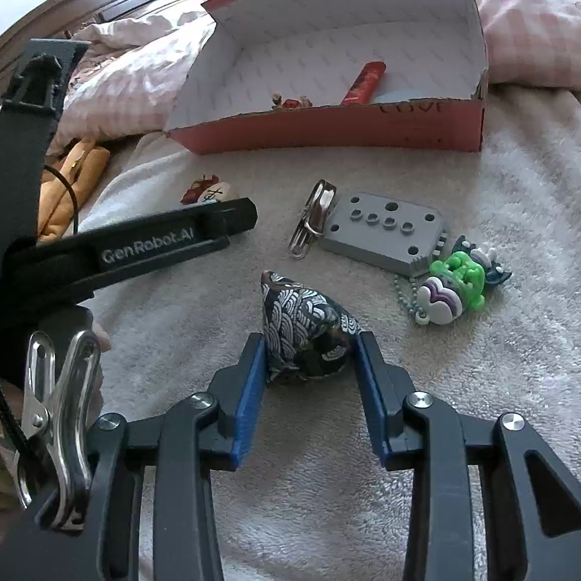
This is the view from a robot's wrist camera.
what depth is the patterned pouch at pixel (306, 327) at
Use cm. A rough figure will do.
The camera is 10 cm from the patterned pouch at pixel (306, 327).
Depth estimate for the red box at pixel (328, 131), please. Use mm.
Around 212 mm.
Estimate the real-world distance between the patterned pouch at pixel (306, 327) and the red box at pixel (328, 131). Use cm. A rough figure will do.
Around 16 cm.
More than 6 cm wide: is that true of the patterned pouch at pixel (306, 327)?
no
